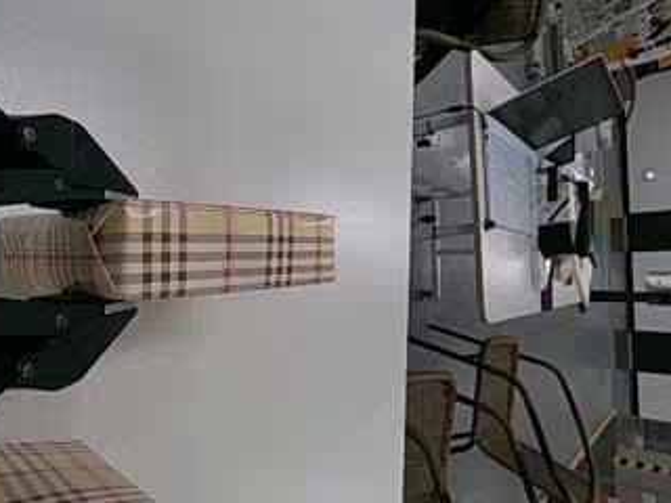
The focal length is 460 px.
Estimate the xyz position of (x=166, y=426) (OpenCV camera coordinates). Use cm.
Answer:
(-9.5, 9.9, 25.2)

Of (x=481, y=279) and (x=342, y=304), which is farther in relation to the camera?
(x=481, y=279)

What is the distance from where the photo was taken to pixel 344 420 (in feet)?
1.26

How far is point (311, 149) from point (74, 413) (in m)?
0.24

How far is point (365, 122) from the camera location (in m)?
0.43

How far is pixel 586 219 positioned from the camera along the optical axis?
1250 millimetres

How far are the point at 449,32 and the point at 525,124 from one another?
15.01 inches

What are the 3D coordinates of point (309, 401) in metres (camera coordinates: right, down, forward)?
(-0.021, 0.115, 0.350)

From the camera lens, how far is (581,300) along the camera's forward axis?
1662 mm

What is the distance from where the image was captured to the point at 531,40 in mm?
1287

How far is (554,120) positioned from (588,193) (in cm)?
28.4

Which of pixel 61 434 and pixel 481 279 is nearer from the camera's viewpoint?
pixel 61 434

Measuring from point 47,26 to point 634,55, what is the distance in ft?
21.78

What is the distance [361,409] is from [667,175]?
32.327 ft

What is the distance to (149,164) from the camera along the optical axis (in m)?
0.25

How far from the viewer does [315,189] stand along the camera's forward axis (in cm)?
36.8

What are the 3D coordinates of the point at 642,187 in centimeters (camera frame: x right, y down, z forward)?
(556.6, -116.4, 837.3)

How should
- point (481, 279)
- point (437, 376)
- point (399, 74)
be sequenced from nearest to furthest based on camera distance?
point (399, 74) → point (481, 279) → point (437, 376)

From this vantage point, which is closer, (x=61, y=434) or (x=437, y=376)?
(x=61, y=434)

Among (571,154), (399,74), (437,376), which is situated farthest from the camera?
(437,376)

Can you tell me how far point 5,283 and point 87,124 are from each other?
8.6cm

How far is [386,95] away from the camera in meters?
0.47

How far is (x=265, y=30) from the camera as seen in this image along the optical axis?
0.33 meters
